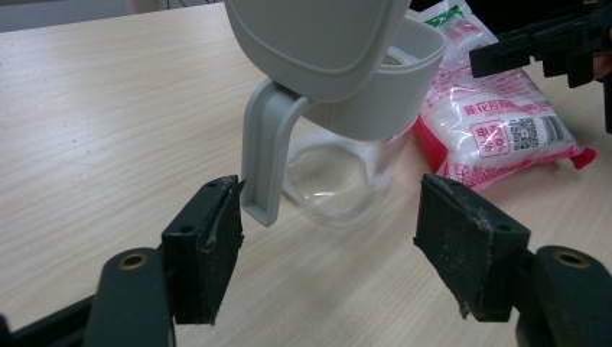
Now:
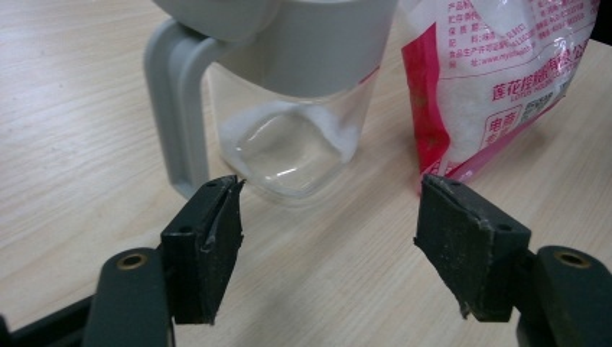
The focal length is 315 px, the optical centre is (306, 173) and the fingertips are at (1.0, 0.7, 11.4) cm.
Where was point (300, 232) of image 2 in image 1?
[346, 250]
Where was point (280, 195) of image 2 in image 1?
[326, 218]
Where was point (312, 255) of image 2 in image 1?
[357, 271]
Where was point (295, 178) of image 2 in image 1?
[338, 203]
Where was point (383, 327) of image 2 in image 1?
[422, 336]
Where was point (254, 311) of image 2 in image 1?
[313, 318]
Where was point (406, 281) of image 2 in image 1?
[439, 296]
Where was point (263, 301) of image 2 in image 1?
[320, 309]
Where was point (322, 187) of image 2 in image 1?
[362, 212]
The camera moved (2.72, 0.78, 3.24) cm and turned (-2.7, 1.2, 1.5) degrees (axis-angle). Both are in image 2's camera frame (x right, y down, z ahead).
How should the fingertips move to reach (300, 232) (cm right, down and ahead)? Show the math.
Match in image 1: (346, 250)
Lens distortion: small
With the camera's turn undone = (346, 250) rotated by (2.7, -1.2, -1.5) degrees = (341, 233)
Disparity in x = 341 - 300 = 41 px
Pixels from centre = 341 - 306 = 35 px
Depth = (focal length × move right - pixels from centre × move ahead) / disparity = (315 × 2.72 - 35 × 3.24) / 41 = (856.8 - 113.4) / 41 = 743.4 / 41 = 18.1 cm
Right of the camera = (x - centre x) × depth / focal length = (300 - 306) × 18.1 / 315 = -0.3 cm
Down from the camera = (y - centre y) × depth / focal length = (232 - 173) × 18.1 / 315 = 3.4 cm
From the fingertips = (right, down, depth) - fingertips = (-0.3, 3.4, 18.1) - (1.0, 0.7, 11.4) = (-1.3, 2.7, 6.7) cm
Between the fingers? no
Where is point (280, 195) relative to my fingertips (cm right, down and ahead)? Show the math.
Match in image 1: (326, 218)
Lens distortion: small
With the camera's turn undone = (326, 218) rotated by (2.7, -1.2, -1.5) degrees = (320, 202)
Disparity in x = 320 - 280 = 40 px
Pixels from centre = 320 - 306 = 14 px
Depth = (focal length × move right - pixels from centre × move ahead) / disparity = (315 × 2.72 - 14 × 3.24) / 40 = (856.8 - 45.36) / 40 = 811.44 / 40 = 20.3 cm
Right of the camera = (x - centre x) × depth / focal length = (280 - 306) × 20.3 / 315 = -1.7 cm
Down from the camera = (y - centre y) × depth / focal length = (195 - 173) × 20.3 / 315 = 1.4 cm
From the fingertips = (right, down, depth) - fingertips = (-1.7, 1.4, 20.3) - (1.0, 0.7, 11.4) = (-2.7, 0.7, 8.9) cm
Between the fingers? no
